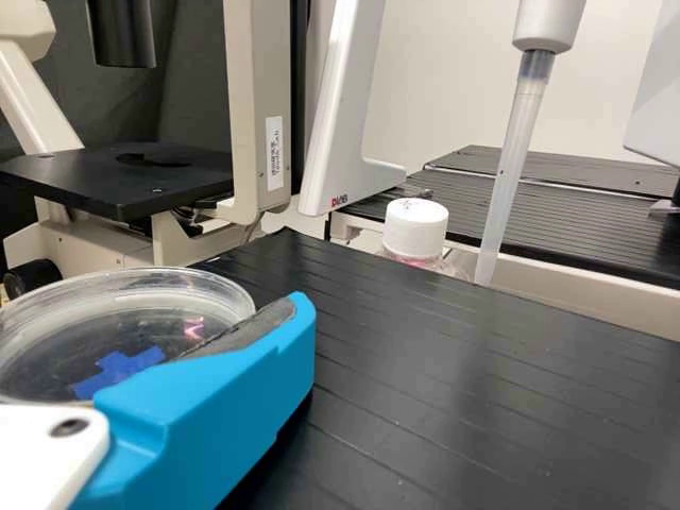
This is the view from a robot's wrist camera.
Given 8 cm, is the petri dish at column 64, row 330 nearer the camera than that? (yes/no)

No.

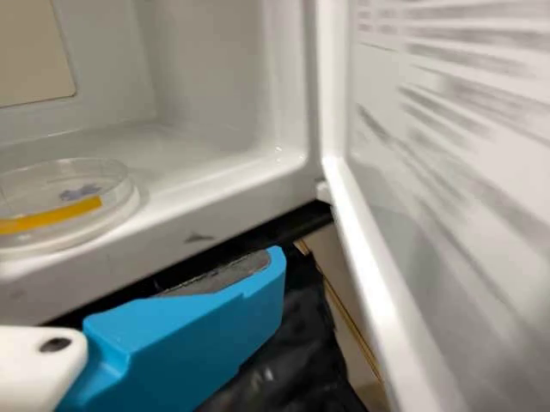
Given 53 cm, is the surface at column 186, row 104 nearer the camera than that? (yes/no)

Yes.

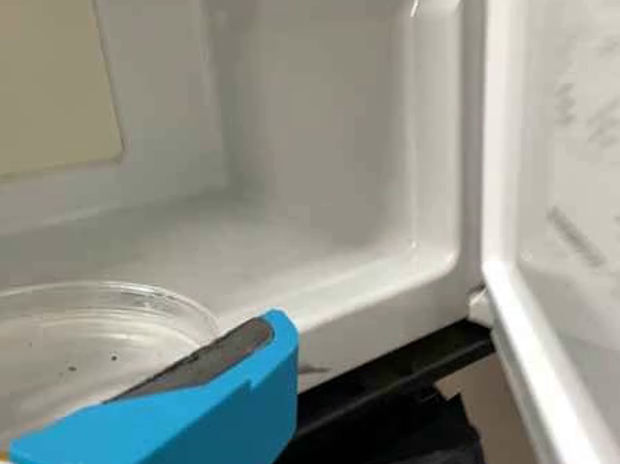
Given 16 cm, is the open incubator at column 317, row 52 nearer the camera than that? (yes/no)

No.

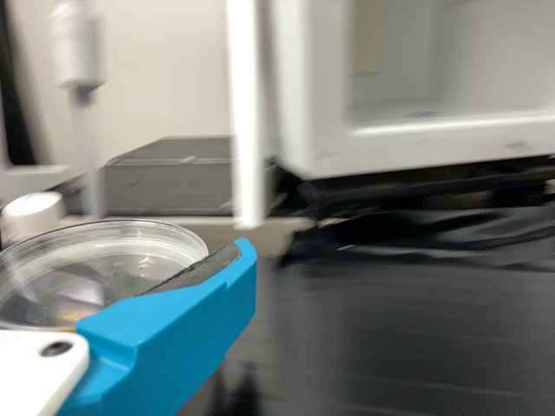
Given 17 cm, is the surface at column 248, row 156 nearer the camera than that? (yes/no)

No.

